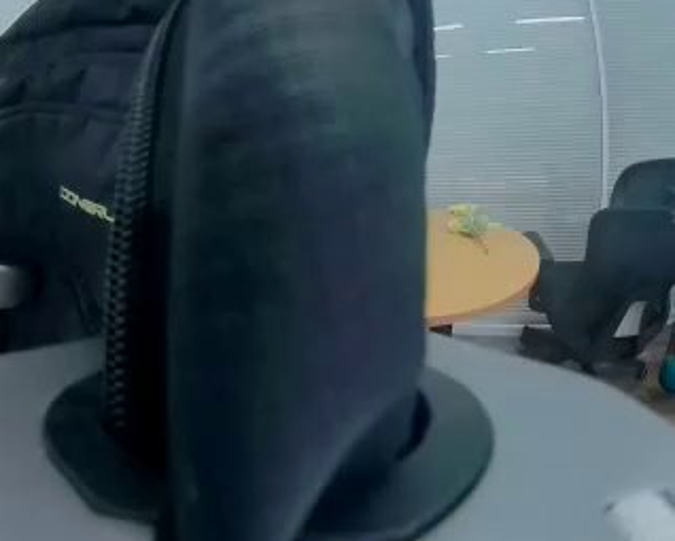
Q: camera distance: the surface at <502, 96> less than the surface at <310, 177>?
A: No
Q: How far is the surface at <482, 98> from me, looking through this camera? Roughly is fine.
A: The distance from the camera to the surface at <482, 98> comes out to 137 centimetres.
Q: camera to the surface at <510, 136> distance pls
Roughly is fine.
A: The picture puts the surface at <510, 136> at a depth of 142 centimetres.
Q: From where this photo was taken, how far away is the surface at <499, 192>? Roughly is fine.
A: From the lens, the surface at <499, 192> is about 155 centimetres away.
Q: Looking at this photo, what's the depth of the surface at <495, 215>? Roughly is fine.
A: The estimated depth of the surface at <495, 215> from the camera is 160 centimetres.
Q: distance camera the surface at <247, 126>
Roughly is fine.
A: The camera sees the surface at <247, 126> at a depth of 6 centimetres.
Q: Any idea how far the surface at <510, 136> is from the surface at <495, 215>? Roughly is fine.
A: A straight line from the surface at <510, 136> to the surface at <495, 215> would be 40 centimetres long.
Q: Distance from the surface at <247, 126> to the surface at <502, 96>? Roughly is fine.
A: The surface at <502, 96> and the surface at <247, 126> are 171 centimetres apart.
